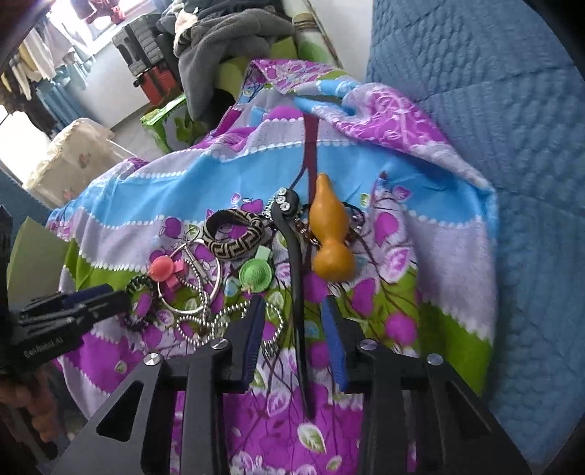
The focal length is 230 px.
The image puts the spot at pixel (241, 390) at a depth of 0.063 meters.
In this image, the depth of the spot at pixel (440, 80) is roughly 0.092 meters.
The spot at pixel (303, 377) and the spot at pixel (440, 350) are 0.085 meters apart.
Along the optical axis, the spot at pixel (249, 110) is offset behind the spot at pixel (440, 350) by 0.279 meters.
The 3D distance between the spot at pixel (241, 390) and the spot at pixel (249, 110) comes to 0.436 meters.
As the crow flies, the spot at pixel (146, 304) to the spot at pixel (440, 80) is 0.292 meters.
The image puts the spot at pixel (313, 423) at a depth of 0.111 meters.
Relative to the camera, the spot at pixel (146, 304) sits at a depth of 0.168 meters.
